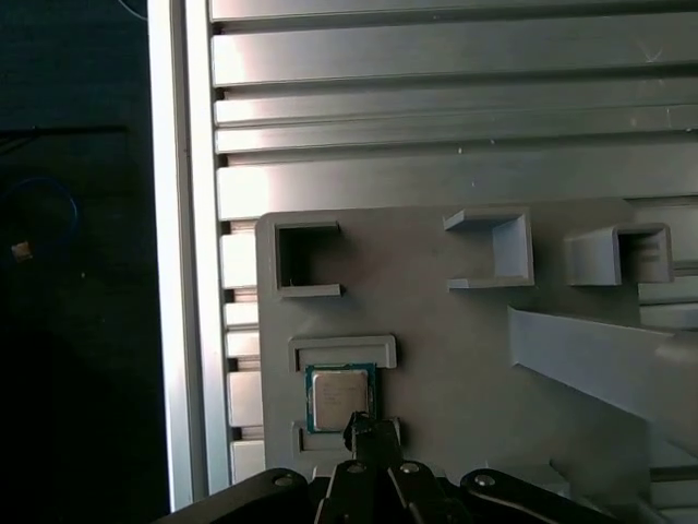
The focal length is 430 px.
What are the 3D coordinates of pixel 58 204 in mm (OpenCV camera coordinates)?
(-769, -166, 1128)

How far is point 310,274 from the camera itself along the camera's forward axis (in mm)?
245

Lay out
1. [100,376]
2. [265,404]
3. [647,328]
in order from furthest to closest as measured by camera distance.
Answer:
1. [100,376]
2. [265,404]
3. [647,328]

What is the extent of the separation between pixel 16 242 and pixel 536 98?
1.312 meters

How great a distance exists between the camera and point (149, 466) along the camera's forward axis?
1.095 m

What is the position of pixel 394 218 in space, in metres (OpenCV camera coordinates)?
(0.026, -0.028, 0.247)

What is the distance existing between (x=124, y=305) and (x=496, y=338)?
109.5cm

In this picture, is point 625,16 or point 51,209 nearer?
point 625,16

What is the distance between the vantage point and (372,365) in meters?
0.233

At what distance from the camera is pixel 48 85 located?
3.711 feet

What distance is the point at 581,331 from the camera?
0.570ft

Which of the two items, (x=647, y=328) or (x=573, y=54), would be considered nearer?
(x=647, y=328)

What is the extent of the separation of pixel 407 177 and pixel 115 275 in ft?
3.541

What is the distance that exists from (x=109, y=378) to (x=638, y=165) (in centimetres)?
121.1

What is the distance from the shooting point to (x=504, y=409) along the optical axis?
0.801 feet

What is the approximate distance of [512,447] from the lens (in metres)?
0.244

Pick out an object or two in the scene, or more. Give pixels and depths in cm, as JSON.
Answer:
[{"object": "cpu", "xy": [340, 396], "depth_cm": 22.9}, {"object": "grey fixture plate", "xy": [436, 328], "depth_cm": 24.5}]

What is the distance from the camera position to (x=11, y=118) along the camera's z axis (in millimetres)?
1127
